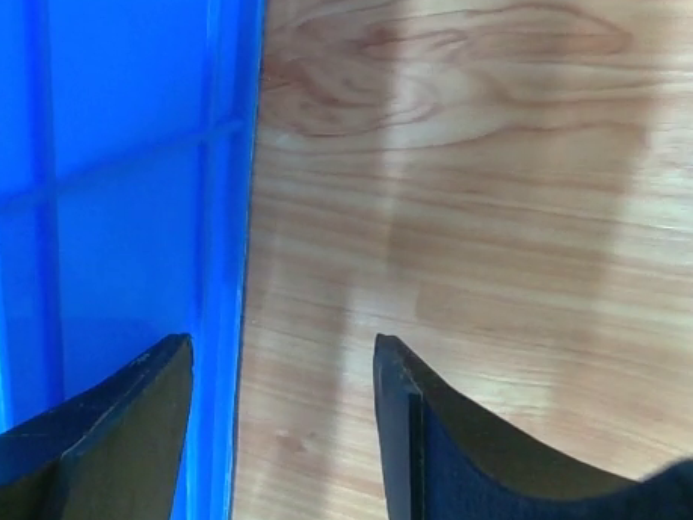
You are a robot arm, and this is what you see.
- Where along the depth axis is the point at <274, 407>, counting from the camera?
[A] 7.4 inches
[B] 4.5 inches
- A
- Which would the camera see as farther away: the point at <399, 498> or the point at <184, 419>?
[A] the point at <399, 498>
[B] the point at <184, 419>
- B
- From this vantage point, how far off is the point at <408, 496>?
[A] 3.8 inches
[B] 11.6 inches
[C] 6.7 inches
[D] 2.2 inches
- A
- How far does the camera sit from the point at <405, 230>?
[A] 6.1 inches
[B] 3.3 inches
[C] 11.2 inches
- A
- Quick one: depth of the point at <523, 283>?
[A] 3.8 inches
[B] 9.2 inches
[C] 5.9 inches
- C
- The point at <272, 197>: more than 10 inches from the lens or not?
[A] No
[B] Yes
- A
